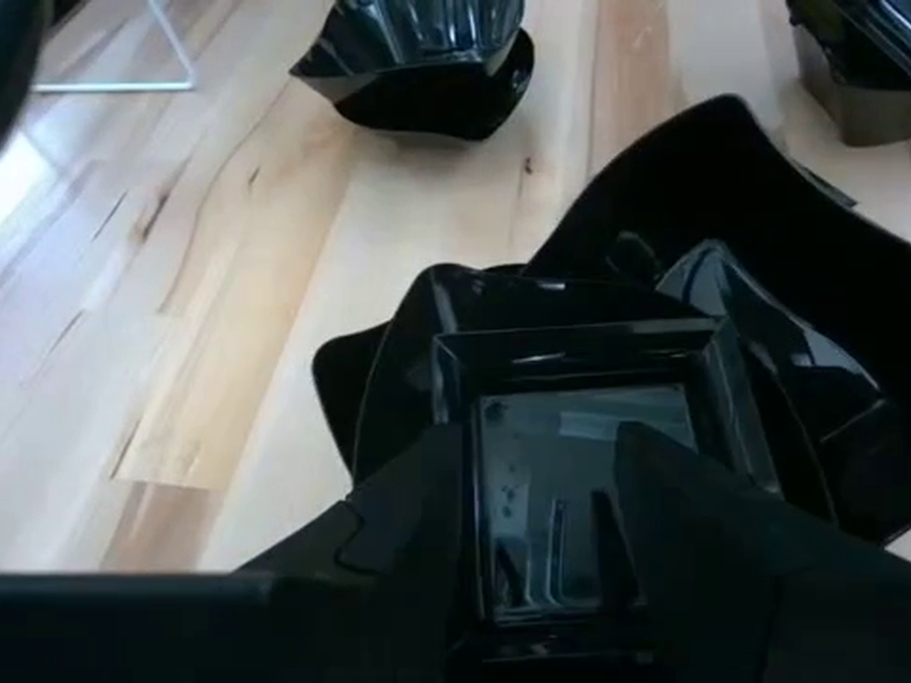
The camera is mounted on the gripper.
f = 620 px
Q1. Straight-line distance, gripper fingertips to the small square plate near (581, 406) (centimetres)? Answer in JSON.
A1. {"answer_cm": 1.1}

